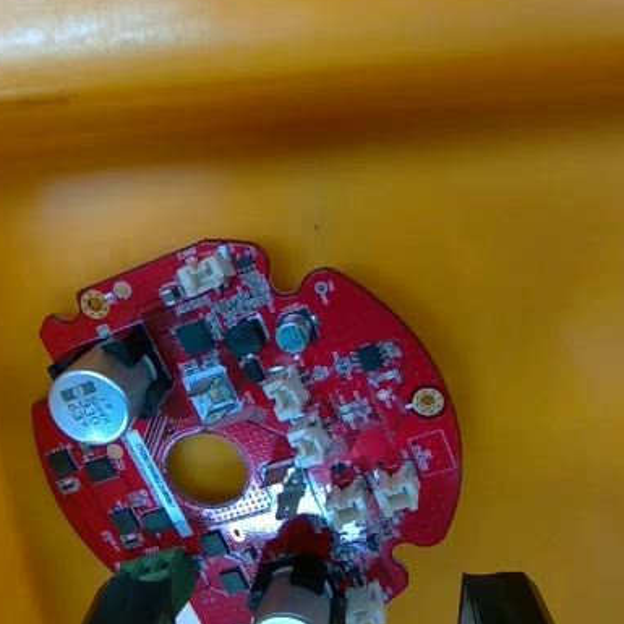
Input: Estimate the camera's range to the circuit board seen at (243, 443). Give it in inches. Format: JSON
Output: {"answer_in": 5.2}
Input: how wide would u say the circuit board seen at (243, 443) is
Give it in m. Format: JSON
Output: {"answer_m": 0.093}
